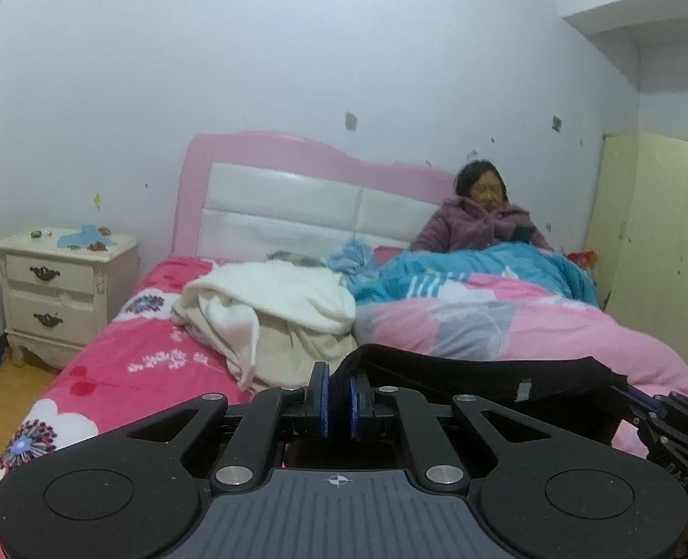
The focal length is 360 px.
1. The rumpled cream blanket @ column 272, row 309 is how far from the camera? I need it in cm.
74.5 centimetres
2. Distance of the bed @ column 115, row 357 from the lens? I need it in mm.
610 millimetres
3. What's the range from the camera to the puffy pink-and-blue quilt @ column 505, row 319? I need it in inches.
23.1 inches
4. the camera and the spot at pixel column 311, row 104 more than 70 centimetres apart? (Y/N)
Y
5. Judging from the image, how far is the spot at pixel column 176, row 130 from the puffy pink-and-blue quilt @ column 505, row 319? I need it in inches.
54.4 inches
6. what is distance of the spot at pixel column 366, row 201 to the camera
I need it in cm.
143.9 centimetres
